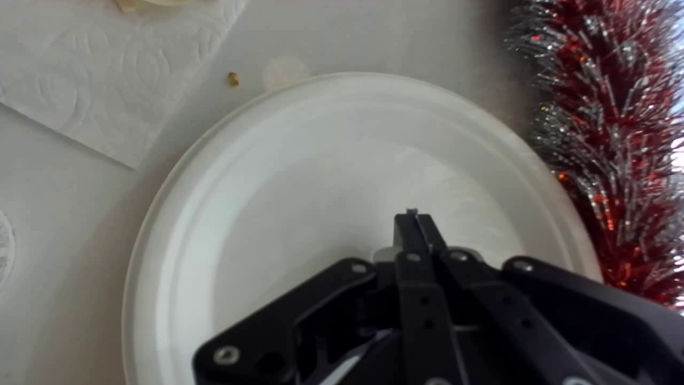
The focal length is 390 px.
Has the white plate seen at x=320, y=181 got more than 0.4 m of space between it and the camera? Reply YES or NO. NO
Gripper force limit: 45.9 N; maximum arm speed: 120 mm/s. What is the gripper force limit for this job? The gripper force limit is 45.9 N.
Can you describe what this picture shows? A black robotic gripper is over a round white plate on a light surface, with a textured white napkin at the upper left and red and silver tinsel along the right.
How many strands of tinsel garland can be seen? There is one strand of tinsel garland.
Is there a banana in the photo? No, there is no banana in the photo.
